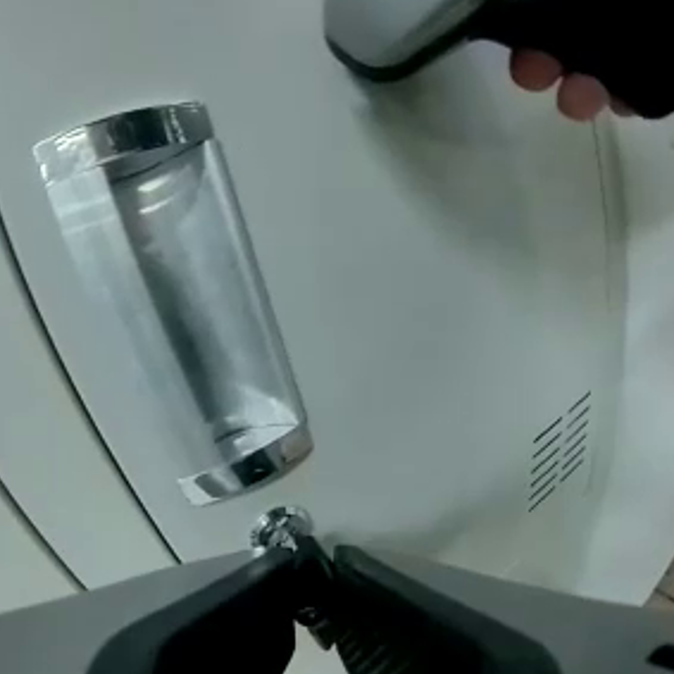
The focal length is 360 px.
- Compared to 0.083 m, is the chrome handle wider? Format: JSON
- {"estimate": false}
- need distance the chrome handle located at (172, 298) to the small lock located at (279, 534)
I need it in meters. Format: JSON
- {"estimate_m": 0.092}
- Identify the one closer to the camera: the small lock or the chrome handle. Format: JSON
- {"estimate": "chrome handle"}
